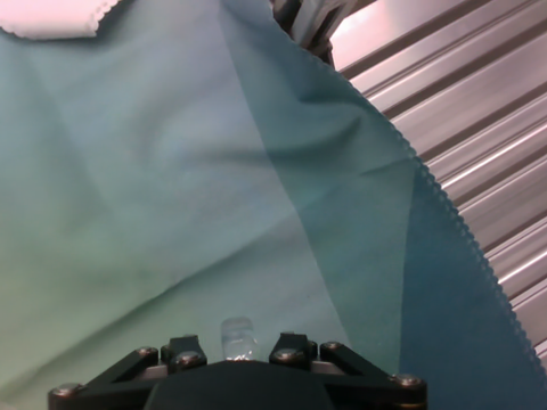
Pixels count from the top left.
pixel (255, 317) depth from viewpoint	35.8cm.
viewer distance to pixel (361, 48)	37.3cm.
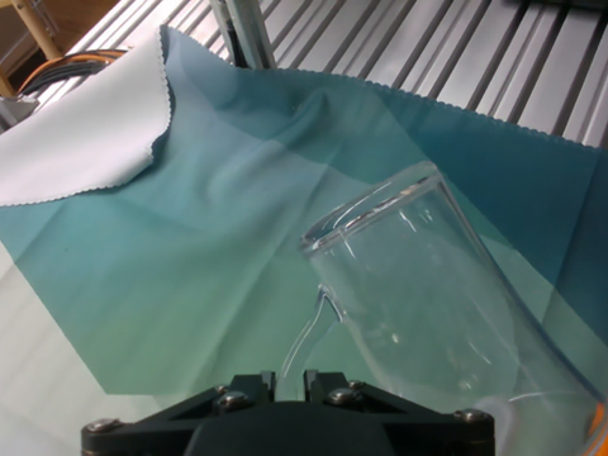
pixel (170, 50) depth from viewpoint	61.5cm.
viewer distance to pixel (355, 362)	42.3cm.
